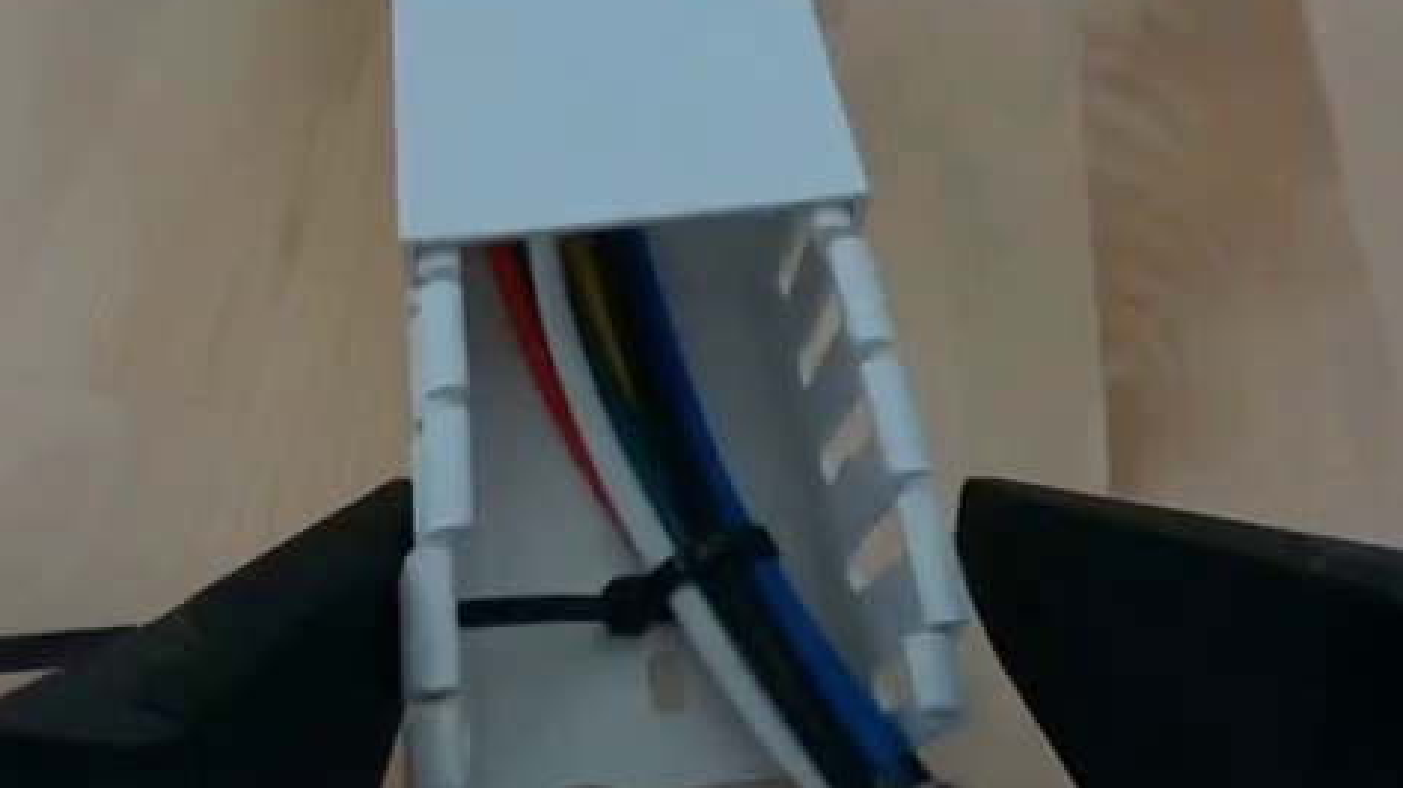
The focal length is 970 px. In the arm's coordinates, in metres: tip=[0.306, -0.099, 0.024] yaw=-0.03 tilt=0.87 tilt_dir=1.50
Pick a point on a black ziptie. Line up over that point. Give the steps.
Black ziptie: pixel (554, 617)
Going straight down, the gripper lands at: (700, 556)
Gap right in the image ~ -0.018 m
Gap up in the image ~ -0.005 m
Image right, in the arm's axes = (cos(yaw), sin(yaw)) = (cos(-0.03), sin(-0.03)) = (1.000, -0.030)
Image up, in the arm's axes = (-sin(yaw), cos(yaw)) = (0.030, 1.000)
Move = gap right * image right + gap up * image up = -0.018 * (1.000, -0.030) + (-0.005) * (0.030, 1.000) = (-0.018, -0.004) m
Goal = tip + move = (0.306, -0.099) + (-0.018, -0.004) = (0.288, -0.103) m
Distance to move = sqrt((-0.018)**2 + (-0.004)**2) = 0.018 m
Already lined up (within 0.02 m)? 0.018 < 0.02, so yes
